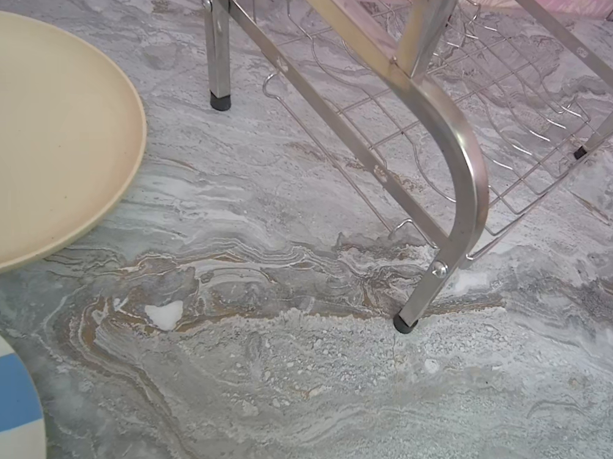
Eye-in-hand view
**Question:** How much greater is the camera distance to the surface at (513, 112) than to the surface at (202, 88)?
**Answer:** My estimate is 69 mm.

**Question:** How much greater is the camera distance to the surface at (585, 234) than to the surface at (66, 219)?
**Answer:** My estimate is 77 mm.

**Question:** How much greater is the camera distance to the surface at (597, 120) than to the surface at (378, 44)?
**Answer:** My estimate is 280 mm.

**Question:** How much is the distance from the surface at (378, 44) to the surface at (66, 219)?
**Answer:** The distance is about 218 mm.

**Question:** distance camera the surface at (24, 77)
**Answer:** Approximately 342 mm.

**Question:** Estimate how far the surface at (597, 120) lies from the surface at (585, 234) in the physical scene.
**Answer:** Close to 191 mm.

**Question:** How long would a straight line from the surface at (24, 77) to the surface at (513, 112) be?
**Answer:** Close to 444 mm.

